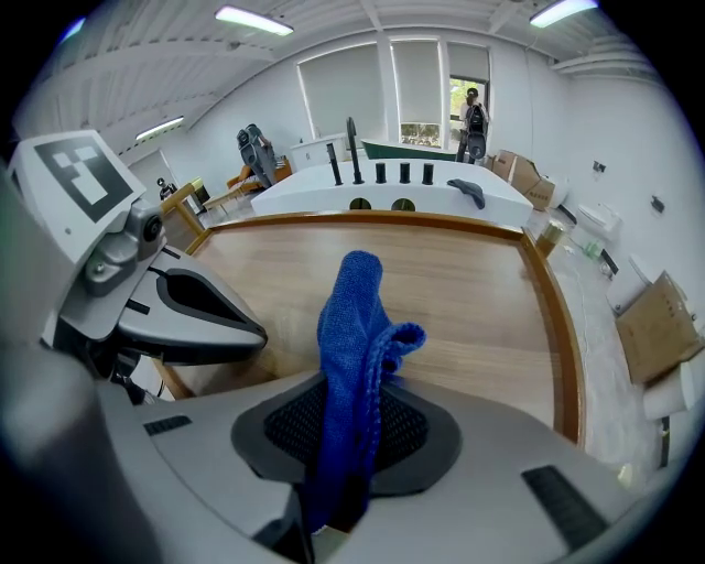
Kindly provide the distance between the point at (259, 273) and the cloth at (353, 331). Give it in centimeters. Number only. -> 17.0
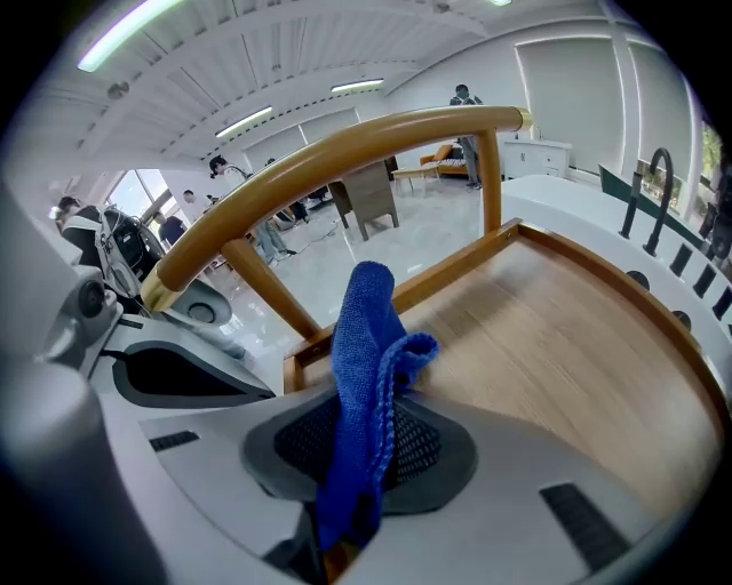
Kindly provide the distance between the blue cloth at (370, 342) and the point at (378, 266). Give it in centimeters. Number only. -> 4.8
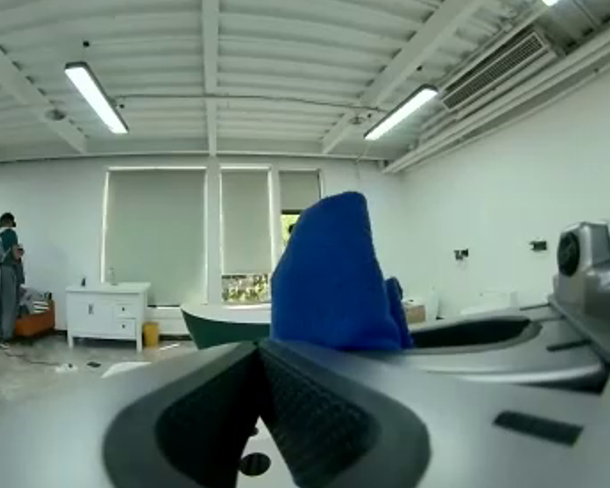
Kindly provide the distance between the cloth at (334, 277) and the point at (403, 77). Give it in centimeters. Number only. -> 282.8
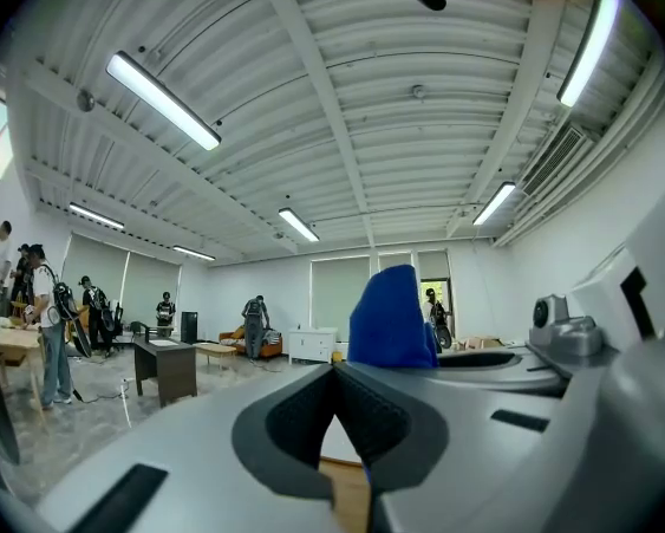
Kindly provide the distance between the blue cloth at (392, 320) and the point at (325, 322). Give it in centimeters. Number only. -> 432.2
